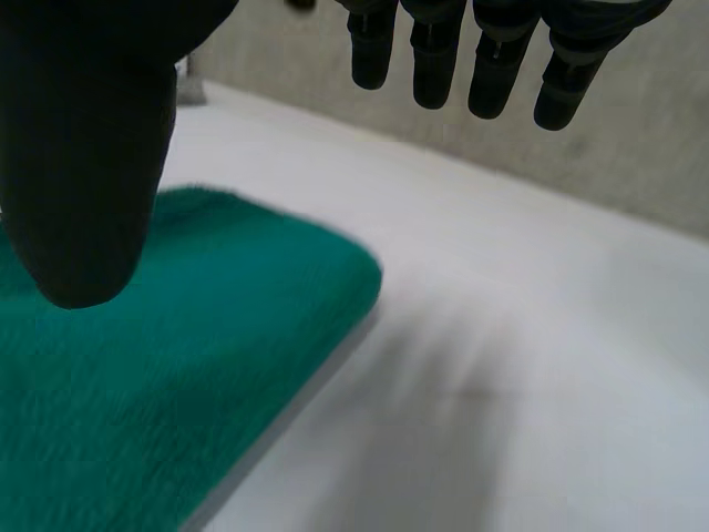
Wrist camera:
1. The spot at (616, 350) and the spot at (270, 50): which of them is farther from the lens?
spot at (270, 50)
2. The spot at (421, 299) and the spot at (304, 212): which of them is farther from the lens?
spot at (304, 212)
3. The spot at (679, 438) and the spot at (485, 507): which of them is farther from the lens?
spot at (679, 438)
